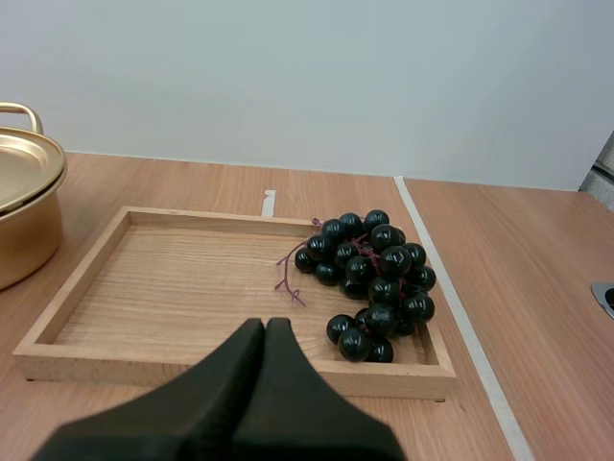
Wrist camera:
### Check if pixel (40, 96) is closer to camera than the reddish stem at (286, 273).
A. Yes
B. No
B. No

